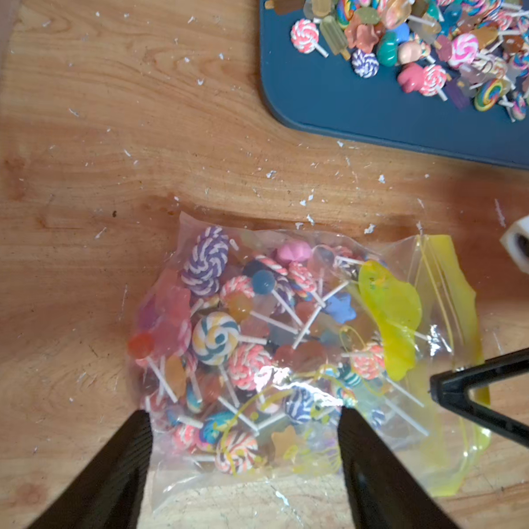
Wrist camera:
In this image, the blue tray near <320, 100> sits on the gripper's right.
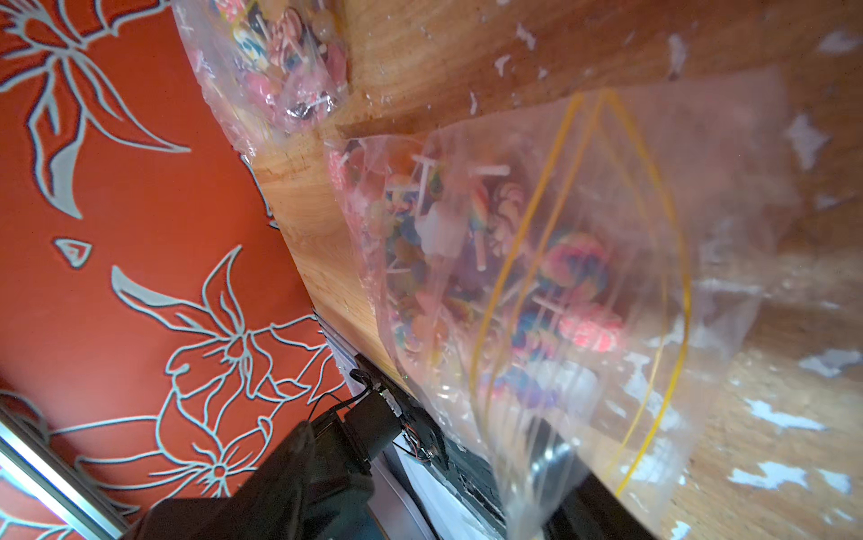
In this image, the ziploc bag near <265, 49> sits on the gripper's left.
